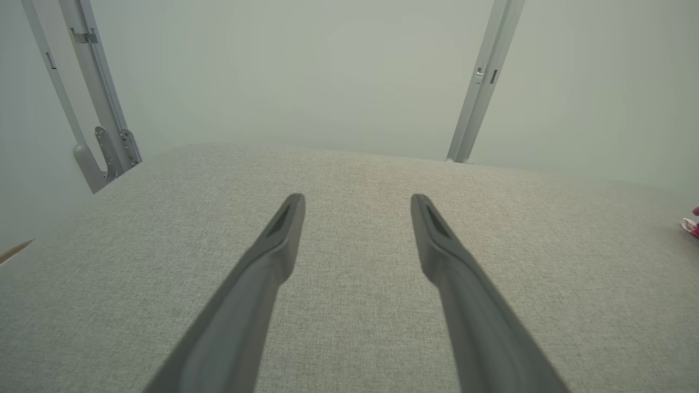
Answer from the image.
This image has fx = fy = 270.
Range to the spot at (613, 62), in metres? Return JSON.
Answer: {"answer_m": 0.665}
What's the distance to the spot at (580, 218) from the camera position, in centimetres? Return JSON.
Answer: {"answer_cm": 35.7}
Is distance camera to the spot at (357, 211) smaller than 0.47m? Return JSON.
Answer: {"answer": true}
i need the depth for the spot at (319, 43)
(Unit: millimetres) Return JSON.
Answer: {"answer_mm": 645}
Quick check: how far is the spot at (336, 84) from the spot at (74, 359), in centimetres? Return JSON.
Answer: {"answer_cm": 67.2}
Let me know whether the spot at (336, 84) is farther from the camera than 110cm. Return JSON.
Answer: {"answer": false}
